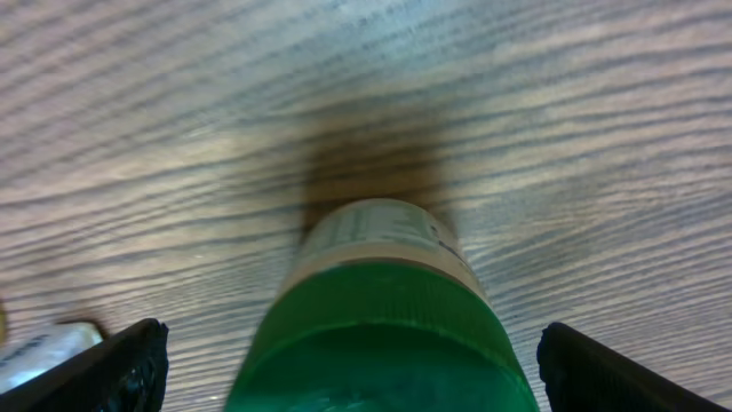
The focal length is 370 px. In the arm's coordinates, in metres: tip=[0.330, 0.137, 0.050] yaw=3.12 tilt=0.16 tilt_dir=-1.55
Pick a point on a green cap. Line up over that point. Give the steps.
Green cap: pixel (383, 333)
Spot straight below the gripper: (364, 251)
Gap right in the picture ≈ 0.005 m
Gap up in the picture ≈ 0.019 m, after correcting for the viewing angle (in raw pixels, the point is below the landing spot)
Picture right, in the arm's axes = (cos(yaw), sin(yaw)) = (cos(3.12), sin(3.12)) = (-1.000, 0.022)
Picture up, in the arm's axes = (-sin(yaw), cos(yaw)) = (-0.022, -1.000)
Move = gap right × picture right + gap up × picture up = 0.005 × (-1.000, 0.022) + 0.019 × (-0.022, -1.000) = (-0.005, -0.019) m
New position = tip + move = (0.330, 0.137) + (-0.005, -0.019) = (0.325, 0.118) m
Length of the move = √((-0.005)² + (-0.019)²) = 0.01965 m
Lined up to begin with (within 0.02 m)? 0.01965 < 0.02, so yes
